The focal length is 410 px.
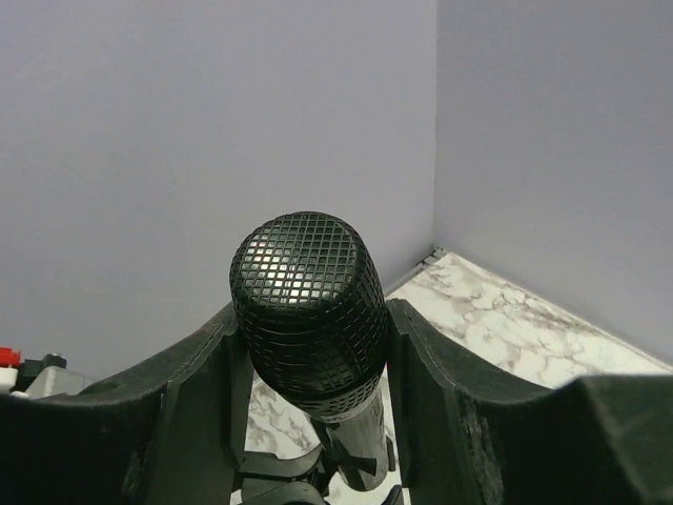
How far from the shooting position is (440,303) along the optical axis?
0.776 meters

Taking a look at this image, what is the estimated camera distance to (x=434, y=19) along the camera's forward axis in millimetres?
650

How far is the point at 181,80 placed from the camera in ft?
1.461

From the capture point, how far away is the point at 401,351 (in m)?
0.106

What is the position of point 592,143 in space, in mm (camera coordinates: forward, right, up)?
(566, 351, 154)

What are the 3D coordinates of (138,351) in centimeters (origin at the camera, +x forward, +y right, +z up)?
(55.2, -27.1, -13.1)

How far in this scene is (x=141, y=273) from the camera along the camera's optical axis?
0.508 meters

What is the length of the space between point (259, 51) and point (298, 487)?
1.504ft

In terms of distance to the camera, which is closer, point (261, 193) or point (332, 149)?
point (261, 193)

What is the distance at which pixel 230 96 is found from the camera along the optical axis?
1.606 ft

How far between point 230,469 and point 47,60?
0.419m

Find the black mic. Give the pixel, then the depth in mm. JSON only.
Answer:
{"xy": [305, 279], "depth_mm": 98}

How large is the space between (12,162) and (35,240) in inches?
3.21

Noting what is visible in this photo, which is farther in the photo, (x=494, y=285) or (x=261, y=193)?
(x=494, y=285)

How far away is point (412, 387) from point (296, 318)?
0.030 meters

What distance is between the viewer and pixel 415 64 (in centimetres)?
66.4

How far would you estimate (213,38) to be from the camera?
449mm

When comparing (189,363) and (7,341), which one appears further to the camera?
(7,341)
